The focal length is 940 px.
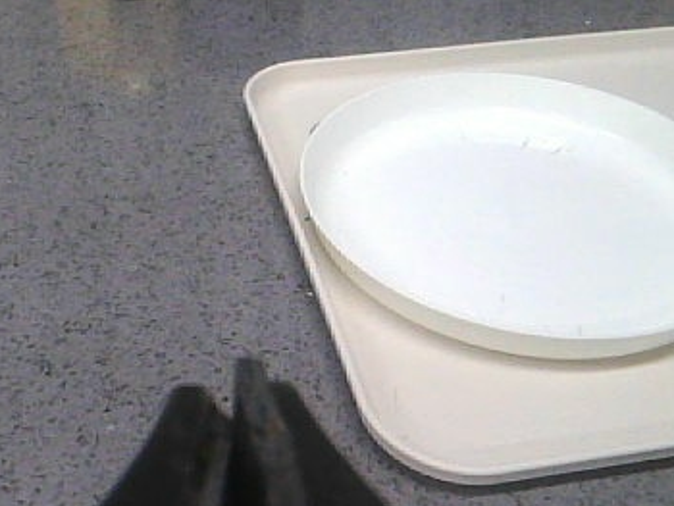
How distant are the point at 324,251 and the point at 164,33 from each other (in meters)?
0.214

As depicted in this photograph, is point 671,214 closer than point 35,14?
Yes

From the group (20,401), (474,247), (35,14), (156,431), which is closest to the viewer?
(156,431)

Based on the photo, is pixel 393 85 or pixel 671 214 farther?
pixel 393 85

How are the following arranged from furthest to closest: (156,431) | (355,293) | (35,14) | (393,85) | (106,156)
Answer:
1. (35,14)
2. (393,85)
3. (106,156)
4. (355,293)
5. (156,431)

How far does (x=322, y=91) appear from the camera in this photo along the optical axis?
0.491 m

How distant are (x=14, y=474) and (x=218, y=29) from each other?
0.321m

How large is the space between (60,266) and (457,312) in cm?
15.7

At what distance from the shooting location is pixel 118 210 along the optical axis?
0.403 m

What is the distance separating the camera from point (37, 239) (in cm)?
38.4

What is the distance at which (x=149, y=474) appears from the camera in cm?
9.5

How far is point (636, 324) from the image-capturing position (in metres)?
0.366

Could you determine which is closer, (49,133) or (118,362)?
(118,362)

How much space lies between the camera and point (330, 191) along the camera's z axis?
41.5cm

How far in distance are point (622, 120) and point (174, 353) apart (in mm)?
246

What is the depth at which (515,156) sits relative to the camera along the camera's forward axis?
1.478 ft

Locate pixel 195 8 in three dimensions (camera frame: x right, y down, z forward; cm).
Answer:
(-8.5, -14.8, 56.3)

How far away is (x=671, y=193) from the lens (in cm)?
43.0

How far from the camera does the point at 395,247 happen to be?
39.3 cm

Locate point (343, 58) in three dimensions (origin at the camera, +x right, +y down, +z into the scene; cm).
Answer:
(0.3, -10.3, 50.0)

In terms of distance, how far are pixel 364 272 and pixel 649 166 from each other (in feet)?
0.524

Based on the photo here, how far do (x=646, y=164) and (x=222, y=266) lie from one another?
0.200 m

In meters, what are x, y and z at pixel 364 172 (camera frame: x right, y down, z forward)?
(0.013, -0.037, 0.433)
